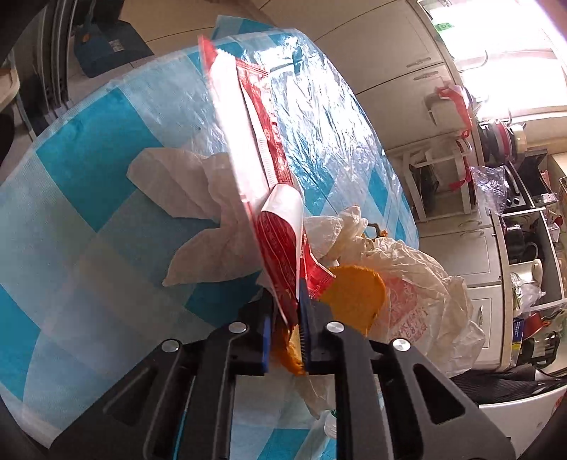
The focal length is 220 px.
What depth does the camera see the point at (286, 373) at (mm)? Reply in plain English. The point at (286, 373) sits 132 mm from the camera.
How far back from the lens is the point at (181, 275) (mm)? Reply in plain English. Relative to the camera, the point at (181, 275) sits at a depth of 94 mm.
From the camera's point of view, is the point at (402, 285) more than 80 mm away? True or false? true
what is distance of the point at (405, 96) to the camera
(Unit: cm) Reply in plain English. The camera sees the point at (405, 96) at a depth of 79.9 cm.
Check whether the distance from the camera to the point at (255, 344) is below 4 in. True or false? true
